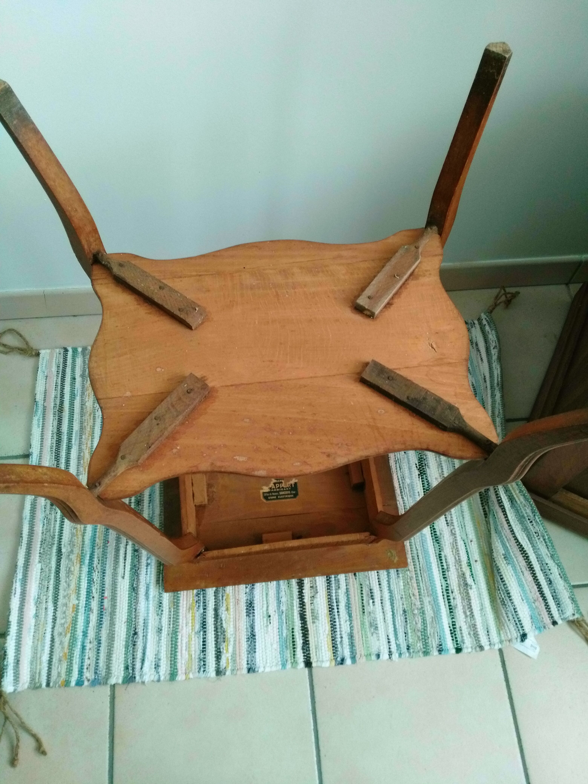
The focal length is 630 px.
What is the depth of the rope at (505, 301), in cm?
127.4
